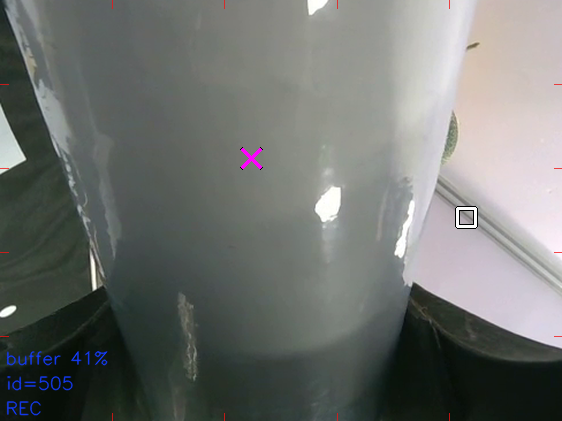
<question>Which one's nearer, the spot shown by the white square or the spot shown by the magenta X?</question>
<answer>That would be the spot shown by the magenta X.</answer>
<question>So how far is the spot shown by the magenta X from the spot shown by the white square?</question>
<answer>Around 104.2 cm.</answer>
